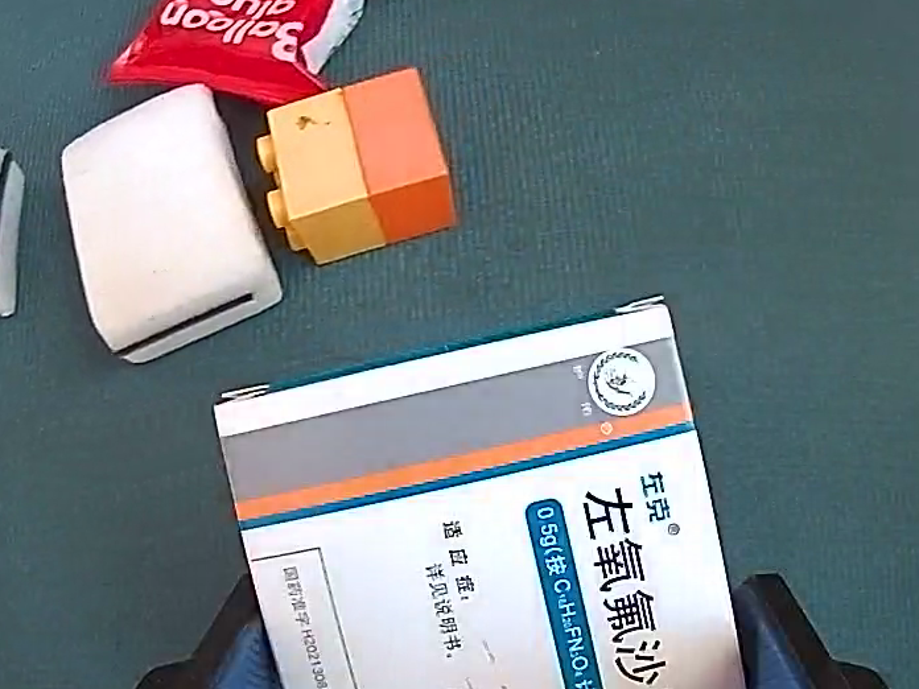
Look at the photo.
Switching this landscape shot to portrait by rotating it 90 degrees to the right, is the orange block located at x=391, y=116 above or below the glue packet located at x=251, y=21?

below

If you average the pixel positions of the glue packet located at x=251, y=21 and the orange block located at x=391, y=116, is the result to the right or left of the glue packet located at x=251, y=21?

right

